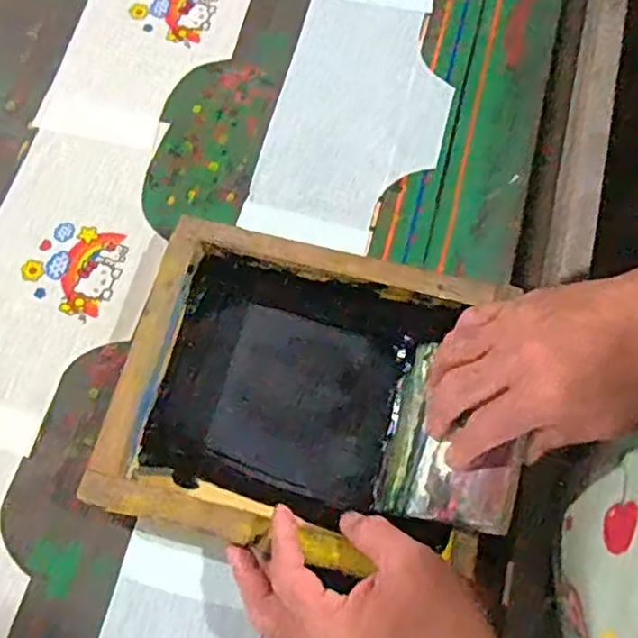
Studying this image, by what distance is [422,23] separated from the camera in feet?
2.05

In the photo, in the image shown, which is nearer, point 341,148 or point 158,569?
point 158,569

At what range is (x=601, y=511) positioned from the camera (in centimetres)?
40.3

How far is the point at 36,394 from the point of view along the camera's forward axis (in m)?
0.52

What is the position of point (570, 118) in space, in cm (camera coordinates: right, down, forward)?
(22.7, -18.1, 60.2)

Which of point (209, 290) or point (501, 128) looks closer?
point (209, 290)

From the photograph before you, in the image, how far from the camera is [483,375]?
1.359ft

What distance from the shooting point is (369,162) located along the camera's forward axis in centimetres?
57.3

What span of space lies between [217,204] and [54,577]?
317 millimetres

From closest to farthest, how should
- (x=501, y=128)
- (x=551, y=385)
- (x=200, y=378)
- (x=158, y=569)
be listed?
(x=551, y=385)
(x=158, y=569)
(x=200, y=378)
(x=501, y=128)

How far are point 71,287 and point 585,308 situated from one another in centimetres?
39.1

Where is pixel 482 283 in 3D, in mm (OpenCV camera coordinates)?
(125, -27, 508)

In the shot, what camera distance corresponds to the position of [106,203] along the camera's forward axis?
0.57 meters

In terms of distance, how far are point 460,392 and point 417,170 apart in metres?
0.23

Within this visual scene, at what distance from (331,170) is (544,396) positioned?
28.1cm

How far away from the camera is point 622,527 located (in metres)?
0.38

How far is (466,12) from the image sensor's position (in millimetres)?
634

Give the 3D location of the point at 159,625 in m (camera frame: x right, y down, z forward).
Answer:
(-0.110, 0.212, 0.462)

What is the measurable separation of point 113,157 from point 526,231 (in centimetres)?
36.2

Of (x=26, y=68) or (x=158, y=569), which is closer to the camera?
(x=158, y=569)

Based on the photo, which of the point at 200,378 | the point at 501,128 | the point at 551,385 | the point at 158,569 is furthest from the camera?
the point at 501,128

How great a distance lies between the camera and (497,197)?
57.5 cm

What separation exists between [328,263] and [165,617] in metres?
0.28
